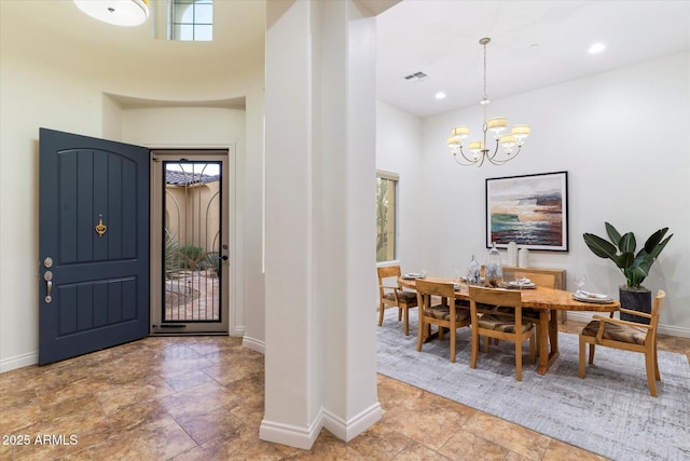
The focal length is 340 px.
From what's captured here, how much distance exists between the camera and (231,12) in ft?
10.3

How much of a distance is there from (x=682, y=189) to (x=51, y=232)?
23.0ft

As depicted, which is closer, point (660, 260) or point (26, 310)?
point (26, 310)

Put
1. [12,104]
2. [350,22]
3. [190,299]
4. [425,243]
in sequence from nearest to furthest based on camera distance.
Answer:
1. [350,22]
2. [12,104]
3. [190,299]
4. [425,243]

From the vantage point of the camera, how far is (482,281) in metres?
3.74

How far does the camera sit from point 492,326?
3.09 metres

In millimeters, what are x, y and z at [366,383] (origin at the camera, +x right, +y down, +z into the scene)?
(139, 1010, 2211)

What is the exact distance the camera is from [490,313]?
3.48 m

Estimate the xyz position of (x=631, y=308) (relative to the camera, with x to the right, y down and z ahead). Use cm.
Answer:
(341, 93, 400)

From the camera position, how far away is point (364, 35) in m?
2.18

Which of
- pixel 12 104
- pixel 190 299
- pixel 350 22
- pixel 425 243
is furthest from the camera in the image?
pixel 425 243

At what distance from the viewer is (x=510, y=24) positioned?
3480 mm

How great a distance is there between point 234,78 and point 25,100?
1975 millimetres

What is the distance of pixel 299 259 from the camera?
2039 millimetres

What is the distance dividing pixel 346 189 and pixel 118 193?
9.96 ft

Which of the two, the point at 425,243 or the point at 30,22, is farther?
the point at 425,243

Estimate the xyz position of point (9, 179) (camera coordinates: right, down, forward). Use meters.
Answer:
(-3.15, -0.48, 3.14)

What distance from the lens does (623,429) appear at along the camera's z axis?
7.20ft

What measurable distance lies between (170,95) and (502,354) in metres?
4.70

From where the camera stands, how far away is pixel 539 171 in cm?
517

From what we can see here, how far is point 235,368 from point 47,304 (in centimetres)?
194

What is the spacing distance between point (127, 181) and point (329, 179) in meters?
2.91

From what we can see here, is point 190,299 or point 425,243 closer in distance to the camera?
point 190,299
